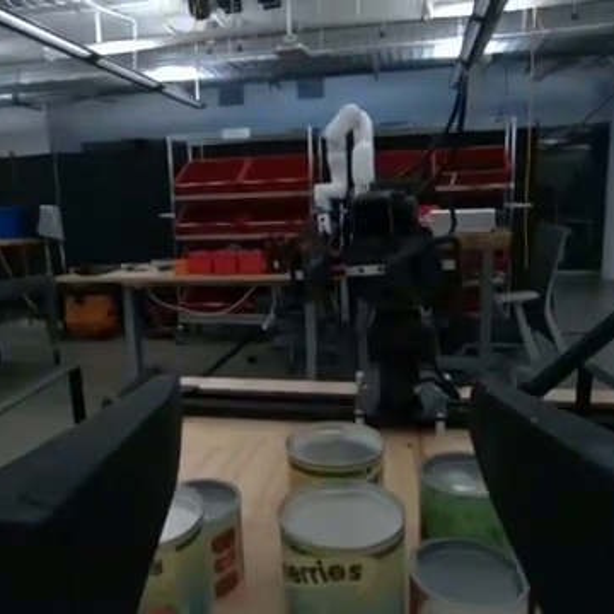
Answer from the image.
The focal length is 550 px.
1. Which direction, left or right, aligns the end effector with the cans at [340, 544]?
right
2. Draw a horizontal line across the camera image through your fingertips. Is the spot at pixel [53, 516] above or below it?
below
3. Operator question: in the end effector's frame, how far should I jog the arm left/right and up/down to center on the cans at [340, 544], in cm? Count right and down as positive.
1.5, 14.4
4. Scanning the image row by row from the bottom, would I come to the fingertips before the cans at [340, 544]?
no
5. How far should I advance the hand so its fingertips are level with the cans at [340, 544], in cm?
11.8
